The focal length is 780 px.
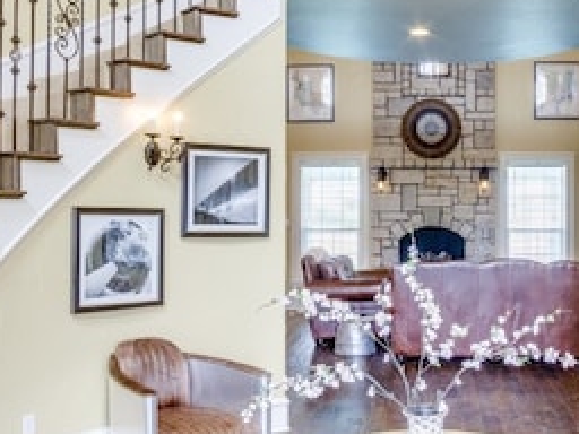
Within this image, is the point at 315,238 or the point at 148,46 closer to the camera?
the point at 148,46

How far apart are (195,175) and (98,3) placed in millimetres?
1536

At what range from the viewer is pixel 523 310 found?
7.35 meters

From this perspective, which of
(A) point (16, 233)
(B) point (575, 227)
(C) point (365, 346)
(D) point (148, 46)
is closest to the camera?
(A) point (16, 233)

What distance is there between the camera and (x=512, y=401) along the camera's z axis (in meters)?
6.06

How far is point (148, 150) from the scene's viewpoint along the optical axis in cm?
500

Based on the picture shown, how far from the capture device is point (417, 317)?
7630 millimetres

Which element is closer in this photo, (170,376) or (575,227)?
(170,376)

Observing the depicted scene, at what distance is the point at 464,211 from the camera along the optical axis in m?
11.9

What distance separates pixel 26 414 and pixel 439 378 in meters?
3.73

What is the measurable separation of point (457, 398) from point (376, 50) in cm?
359

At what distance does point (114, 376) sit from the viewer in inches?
182

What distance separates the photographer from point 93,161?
4.66m

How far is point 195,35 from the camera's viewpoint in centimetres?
510

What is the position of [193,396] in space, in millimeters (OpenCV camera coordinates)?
(-549, 1086, 4928)

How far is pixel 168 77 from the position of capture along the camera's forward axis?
4.99 m

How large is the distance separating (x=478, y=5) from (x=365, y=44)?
1.79 metres

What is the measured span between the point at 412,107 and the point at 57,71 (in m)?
7.26

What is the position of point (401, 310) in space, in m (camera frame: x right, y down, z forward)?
(1.11, 0.93, 7.63)

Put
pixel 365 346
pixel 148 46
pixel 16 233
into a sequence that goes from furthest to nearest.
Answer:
pixel 365 346 → pixel 148 46 → pixel 16 233

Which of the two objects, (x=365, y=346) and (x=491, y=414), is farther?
(x=365, y=346)

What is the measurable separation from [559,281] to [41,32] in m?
4.91

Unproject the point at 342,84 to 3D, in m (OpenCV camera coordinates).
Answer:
(0.87, -2.09, 12.40)
